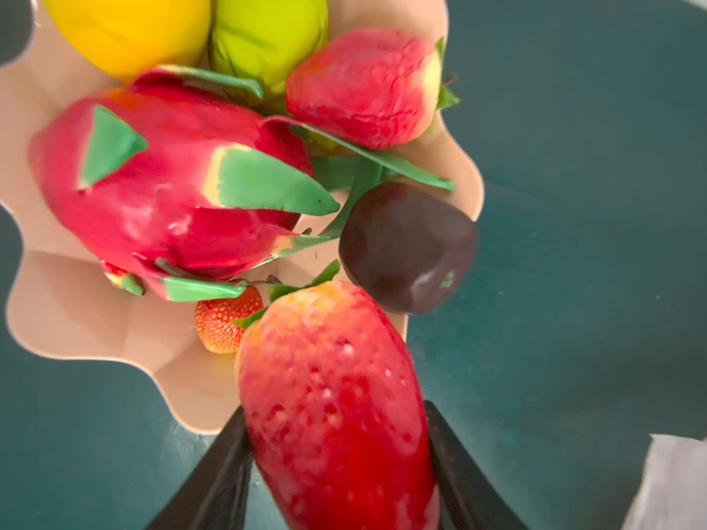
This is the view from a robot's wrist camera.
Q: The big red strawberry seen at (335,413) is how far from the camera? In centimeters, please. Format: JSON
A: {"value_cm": 7.5}
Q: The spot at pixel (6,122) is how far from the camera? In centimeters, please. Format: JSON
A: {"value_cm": 13.3}
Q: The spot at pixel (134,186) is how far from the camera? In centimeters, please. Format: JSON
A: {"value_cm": 10.7}
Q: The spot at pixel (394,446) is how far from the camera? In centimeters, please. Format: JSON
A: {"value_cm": 7.6}
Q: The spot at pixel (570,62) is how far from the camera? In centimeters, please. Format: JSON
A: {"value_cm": 23.7}
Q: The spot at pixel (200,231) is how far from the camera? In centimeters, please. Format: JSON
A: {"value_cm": 12.1}
